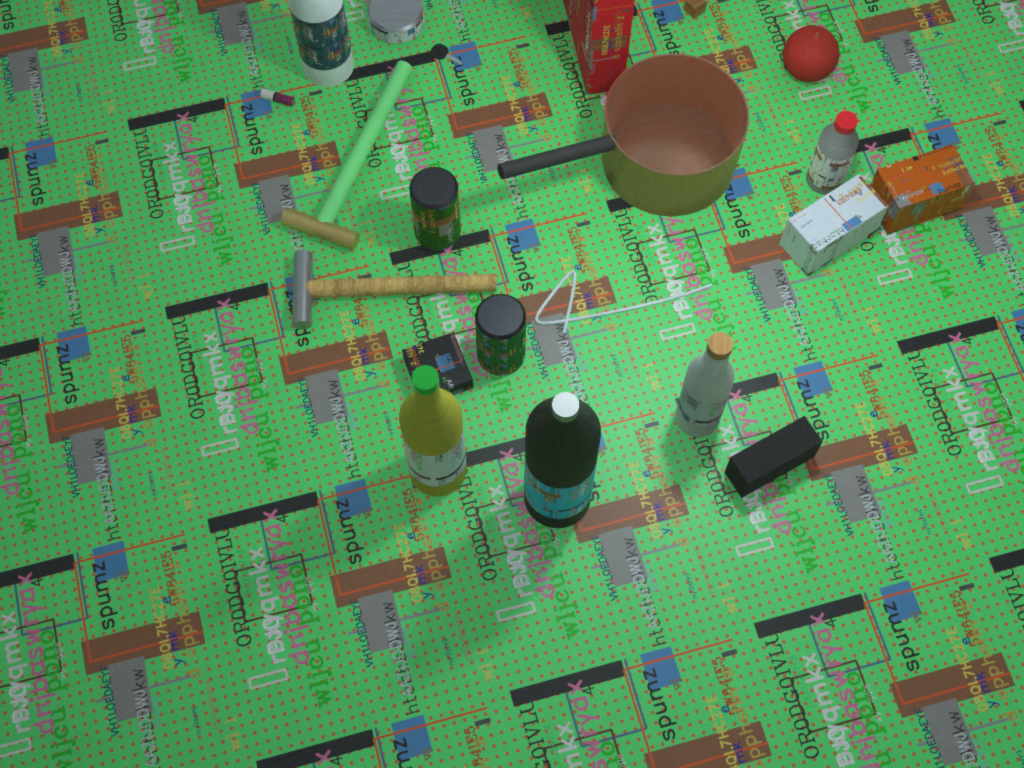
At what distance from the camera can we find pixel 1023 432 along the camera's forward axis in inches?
74.97

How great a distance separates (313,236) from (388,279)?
13.5 cm

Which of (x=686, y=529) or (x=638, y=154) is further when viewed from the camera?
(x=638, y=154)

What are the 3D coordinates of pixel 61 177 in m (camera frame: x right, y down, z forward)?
(-0.650, -0.298, 2.061)

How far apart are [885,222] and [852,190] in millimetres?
82

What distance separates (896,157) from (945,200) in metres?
0.121

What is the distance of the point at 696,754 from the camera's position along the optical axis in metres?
1.736

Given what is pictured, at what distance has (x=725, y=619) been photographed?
1.803m

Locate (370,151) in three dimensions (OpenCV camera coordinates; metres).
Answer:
(-0.206, -0.338, 2.079)

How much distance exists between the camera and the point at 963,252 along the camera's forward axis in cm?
201.3

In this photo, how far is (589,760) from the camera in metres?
1.733

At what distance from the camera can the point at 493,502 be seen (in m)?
1.865

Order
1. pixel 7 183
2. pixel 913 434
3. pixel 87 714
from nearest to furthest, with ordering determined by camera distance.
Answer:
pixel 87 714 < pixel 913 434 < pixel 7 183

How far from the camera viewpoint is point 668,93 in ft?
6.849

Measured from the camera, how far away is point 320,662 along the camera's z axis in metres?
1.781

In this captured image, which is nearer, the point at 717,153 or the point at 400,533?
the point at 400,533

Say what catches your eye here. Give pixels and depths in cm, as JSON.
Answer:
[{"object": "bottle", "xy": [706, 388], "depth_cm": 176.5}, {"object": "box", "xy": [922, 188], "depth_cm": 197.0}]

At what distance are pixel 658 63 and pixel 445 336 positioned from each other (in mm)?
499
